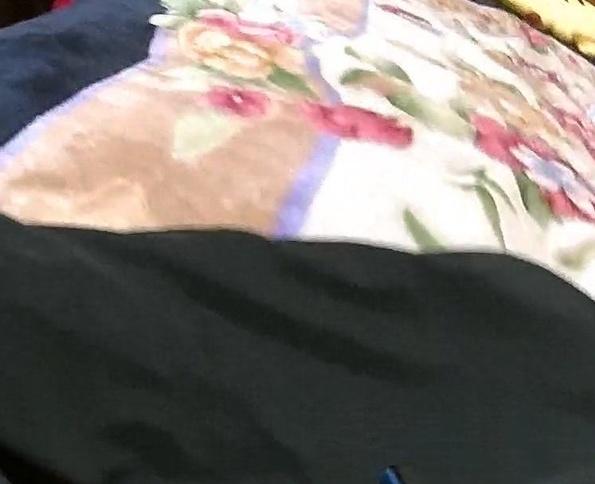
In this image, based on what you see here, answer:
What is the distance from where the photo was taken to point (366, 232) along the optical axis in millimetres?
250

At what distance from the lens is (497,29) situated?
1120 millimetres

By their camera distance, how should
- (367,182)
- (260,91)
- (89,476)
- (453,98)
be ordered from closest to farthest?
(89,476)
(367,182)
(260,91)
(453,98)

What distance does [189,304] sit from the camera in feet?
0.46

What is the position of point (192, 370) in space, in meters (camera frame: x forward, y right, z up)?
(0.121, -0.027, -0.033)

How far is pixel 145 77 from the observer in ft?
1.04

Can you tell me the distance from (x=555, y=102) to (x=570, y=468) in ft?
2.79

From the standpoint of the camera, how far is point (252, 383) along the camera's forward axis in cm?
12.7

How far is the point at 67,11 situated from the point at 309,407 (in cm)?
43.9

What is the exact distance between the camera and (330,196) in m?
0.27

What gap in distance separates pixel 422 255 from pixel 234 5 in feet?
1.51

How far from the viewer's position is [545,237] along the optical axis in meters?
0.33

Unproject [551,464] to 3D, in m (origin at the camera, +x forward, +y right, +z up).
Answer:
(0.134, 0.086, -0.067)

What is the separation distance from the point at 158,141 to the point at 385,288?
0.15 m

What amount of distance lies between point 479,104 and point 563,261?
27.7 centimetres

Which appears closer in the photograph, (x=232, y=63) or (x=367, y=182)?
(x=367, y=182)

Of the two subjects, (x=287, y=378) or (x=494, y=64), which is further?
(x=494, y=64)

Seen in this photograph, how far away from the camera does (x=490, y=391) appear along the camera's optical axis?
151mm

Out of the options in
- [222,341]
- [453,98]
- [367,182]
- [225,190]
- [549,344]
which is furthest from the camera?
[453,98]

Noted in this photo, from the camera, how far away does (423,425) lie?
136 mm

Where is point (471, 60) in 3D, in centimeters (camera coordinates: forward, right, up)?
(73.7, 28.6, 30.8)

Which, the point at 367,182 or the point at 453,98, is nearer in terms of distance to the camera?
the point at 367,182

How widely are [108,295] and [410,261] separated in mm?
112
